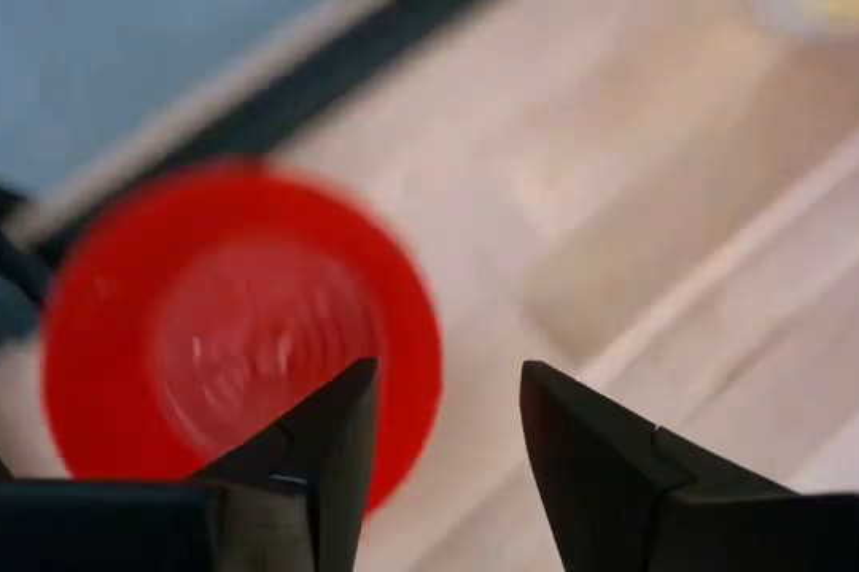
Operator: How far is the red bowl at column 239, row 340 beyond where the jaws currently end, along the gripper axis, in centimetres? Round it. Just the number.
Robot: 8
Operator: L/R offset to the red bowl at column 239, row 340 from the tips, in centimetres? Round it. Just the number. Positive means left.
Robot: 7
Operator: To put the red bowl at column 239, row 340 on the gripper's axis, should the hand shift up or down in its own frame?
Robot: down
